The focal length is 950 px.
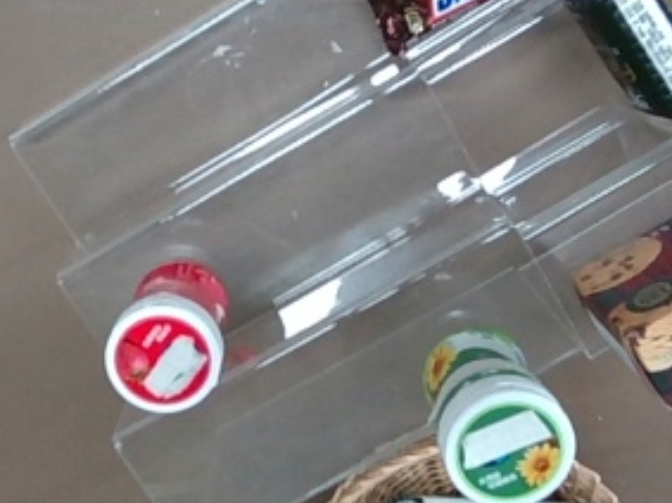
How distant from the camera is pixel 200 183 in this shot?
0.561 metres

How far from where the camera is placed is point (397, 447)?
0.575m

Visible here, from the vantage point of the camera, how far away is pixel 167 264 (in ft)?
1.622

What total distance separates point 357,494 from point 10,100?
1.033ft

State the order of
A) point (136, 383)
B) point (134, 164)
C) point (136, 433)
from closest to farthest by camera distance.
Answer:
point (136, 383) → point (136, 433) → point (134, 164)

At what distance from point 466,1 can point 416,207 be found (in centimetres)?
13.8

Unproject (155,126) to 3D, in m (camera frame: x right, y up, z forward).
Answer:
(-0.107, 0.074, 0.554)

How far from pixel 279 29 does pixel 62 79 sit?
130mm

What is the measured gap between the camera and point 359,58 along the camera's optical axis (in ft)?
1.800

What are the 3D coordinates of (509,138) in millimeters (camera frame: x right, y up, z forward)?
(105, 69, 572)

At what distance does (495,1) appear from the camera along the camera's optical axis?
0.502 meters

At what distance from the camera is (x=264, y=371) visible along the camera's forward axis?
55.3 centimetres

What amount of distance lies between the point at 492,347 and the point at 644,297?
74mm

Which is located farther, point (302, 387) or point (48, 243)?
point (48, 243)

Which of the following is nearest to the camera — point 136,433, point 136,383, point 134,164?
point 136,383

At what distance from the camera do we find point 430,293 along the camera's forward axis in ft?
1.628

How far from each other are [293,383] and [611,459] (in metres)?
0.233

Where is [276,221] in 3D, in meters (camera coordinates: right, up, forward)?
(-0.036, 0.018, 0.572)

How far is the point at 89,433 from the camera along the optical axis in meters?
0.608

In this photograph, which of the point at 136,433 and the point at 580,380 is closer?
the point at 136,433

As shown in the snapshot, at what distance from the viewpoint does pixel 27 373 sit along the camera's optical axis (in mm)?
596

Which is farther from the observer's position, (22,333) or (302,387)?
(22,333)

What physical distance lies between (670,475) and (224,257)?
32.5 cm
